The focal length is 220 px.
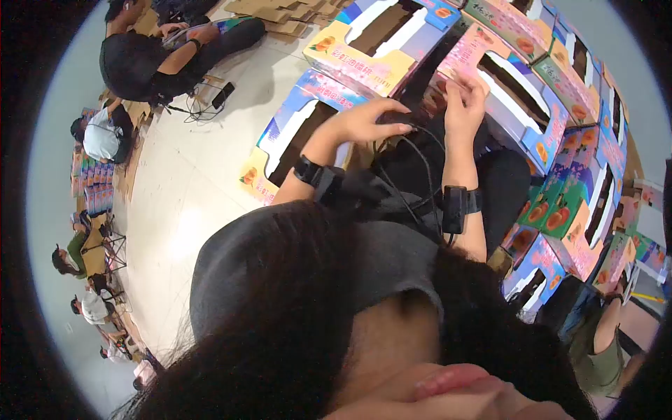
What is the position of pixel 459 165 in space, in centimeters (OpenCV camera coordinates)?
(15.9, -6.3, 29.1)

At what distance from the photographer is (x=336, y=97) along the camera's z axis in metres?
0.511

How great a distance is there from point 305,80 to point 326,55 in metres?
0.120

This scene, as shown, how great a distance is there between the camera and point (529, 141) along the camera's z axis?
380 mm

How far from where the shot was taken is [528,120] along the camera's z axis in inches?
14.81

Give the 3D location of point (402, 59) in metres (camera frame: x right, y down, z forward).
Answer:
(0.112, -0.338, 0.396)

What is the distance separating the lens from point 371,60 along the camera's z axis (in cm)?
40.6

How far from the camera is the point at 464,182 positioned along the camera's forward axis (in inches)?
11.68

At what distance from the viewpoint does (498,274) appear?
0.429 metres

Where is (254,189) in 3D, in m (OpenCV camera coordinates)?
(-0.281, -0.053, 0.562)

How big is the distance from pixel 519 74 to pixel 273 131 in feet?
2.307

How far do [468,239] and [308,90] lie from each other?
525 mm

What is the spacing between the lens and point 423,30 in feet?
1.244

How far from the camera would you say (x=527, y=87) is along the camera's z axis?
1.156ft

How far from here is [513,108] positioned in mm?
375
